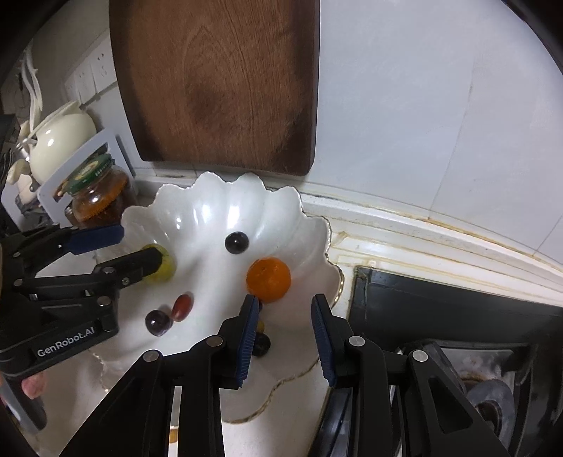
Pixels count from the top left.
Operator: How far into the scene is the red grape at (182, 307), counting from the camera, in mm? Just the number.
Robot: 204
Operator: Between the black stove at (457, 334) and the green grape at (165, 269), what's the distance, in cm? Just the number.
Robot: 35.4
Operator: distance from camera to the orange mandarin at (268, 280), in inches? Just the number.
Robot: 8.0
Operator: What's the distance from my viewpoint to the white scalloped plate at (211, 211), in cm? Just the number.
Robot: 28.3
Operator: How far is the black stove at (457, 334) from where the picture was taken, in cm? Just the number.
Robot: 17.7
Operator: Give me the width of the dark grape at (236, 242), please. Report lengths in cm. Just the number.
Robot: 3.0
